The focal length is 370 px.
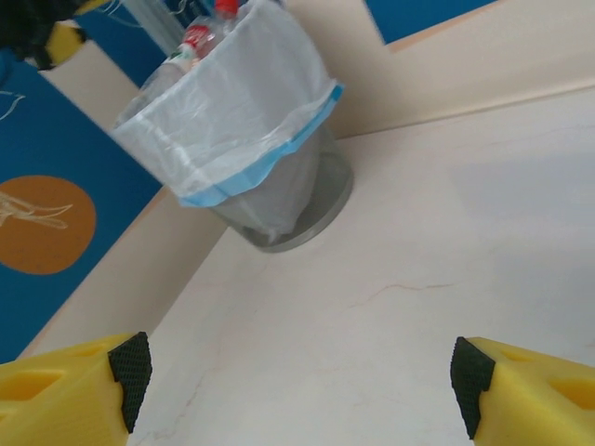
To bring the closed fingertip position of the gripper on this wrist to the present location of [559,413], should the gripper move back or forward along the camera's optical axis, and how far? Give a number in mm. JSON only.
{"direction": "back", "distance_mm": 35}

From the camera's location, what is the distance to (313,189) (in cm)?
55.0

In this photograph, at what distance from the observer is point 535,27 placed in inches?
16.72

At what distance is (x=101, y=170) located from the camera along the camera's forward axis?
64.8 cm

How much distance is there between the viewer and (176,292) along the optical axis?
2.322ft

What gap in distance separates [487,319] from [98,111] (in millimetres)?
672

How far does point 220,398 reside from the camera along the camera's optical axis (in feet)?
1.440

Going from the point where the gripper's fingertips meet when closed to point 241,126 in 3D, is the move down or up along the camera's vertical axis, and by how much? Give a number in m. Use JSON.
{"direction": "up", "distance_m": 0.141}

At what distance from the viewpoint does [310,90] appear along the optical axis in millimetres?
444

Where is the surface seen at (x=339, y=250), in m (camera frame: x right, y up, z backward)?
(0.059, -0.037, -0.492)

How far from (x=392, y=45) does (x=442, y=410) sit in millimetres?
476

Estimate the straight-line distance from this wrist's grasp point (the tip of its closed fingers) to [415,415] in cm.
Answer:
26.0

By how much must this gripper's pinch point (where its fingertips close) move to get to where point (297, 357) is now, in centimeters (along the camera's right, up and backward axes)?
(0.1, -11.8, -31.9)

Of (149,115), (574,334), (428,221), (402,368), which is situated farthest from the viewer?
(428,221)

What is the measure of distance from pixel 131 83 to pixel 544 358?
759 mm

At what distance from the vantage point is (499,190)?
1.319 feet

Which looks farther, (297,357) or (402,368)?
(297,357)

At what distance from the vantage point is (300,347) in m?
0.420

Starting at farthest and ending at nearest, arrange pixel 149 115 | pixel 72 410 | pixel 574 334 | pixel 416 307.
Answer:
pixel 149 115 > pixel 416 307 > pixel 574 334 > pixel 72 410

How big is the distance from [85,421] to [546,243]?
1.236 feet

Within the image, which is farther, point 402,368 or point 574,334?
point 402,368

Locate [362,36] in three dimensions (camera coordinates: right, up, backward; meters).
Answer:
(0.099, 0.279, -0.544)

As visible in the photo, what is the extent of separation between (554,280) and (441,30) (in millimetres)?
351

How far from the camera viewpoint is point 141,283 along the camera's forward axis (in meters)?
0.697

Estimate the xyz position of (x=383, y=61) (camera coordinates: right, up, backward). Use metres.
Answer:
(0.135, 0.249, -0.560)

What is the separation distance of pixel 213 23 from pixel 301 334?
43.1cm

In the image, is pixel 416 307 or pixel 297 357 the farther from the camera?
pixel 297 357
